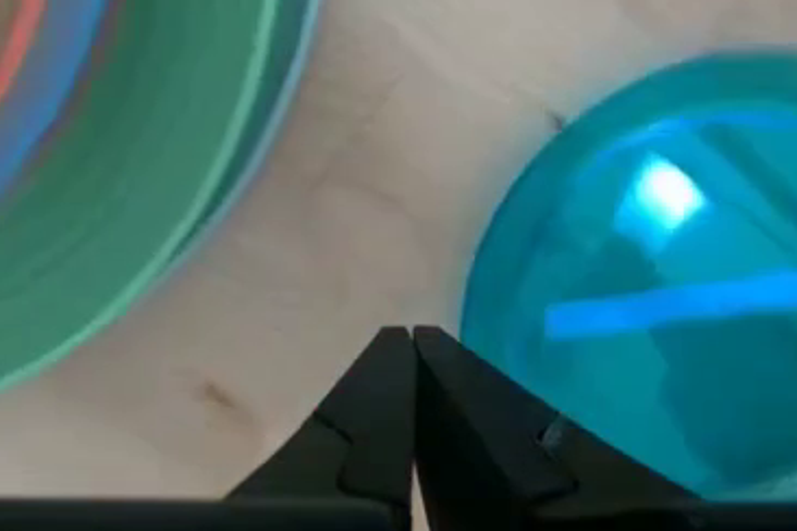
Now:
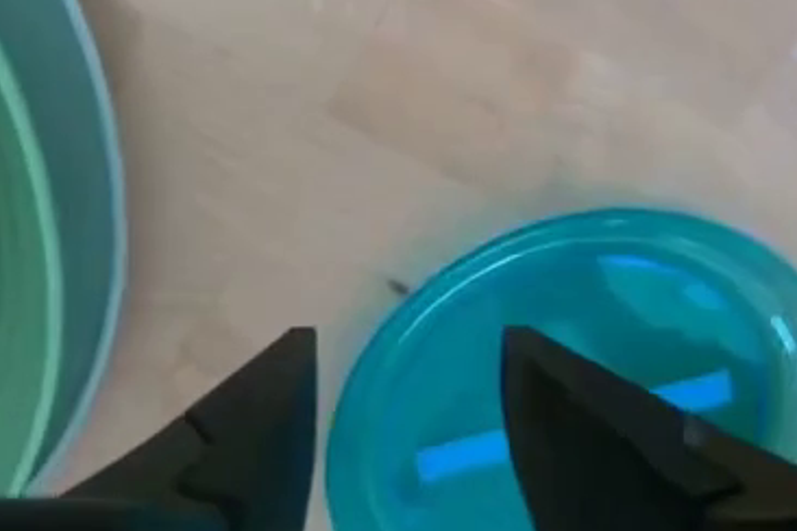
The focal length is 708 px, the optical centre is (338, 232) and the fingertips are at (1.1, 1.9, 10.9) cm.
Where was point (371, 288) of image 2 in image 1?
[529, 115]
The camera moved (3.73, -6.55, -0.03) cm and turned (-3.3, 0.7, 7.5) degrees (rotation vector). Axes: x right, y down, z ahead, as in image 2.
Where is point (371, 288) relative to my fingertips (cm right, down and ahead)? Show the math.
Match in image 1: (529, 115)
Lens distortion: small
Without the rotation = (529, 115) rotated by (3.3, -0.7, -7.5) degrees = (502, 49)
Disparity in y = 49 − 288 = -239 px
Pixels from centre = 49 − 232 = -183 px
Depth = (focal length × move down − pixels from centre × move ahead) / disparity = (708 × (-6.55) − (-183) × (-0.03)) / (-239) = (-4637.4 − 5.49) / (-239) = -4642.89 / (-239) = 19.4 cm
Right of the camera = (x − centre x) × depth / focal length = (371 − 338) × 19.4 / 708 = 0.9 cm
Down from the camera = (y − centre y) × depth / focal length = (288 − 232) × 19.4 / 708 = 1.5 cm
From the fingertips = (right, down, depth) − fingertips = (0.9, 1.5, 19.4) − (1.1, 1.9, 10.9) = (-0.2, -0.4, 8.5) cm
If I closed now, would that point be between the fingertips? no
